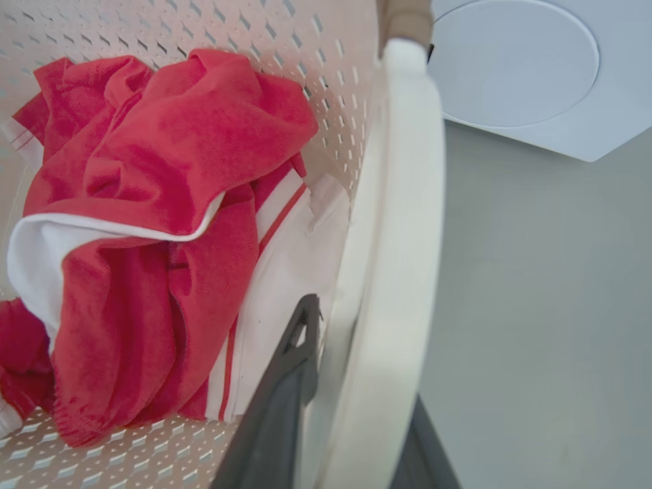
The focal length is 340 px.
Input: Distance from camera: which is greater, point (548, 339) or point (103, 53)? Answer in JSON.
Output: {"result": "point (548, 339)"}
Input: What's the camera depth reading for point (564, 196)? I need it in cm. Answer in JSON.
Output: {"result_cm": 24.9}
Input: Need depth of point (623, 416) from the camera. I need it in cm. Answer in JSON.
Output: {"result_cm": 21.4}
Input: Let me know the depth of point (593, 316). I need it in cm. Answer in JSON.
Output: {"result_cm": 23.1}
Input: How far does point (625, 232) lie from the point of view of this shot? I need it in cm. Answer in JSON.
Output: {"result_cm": 23.7}
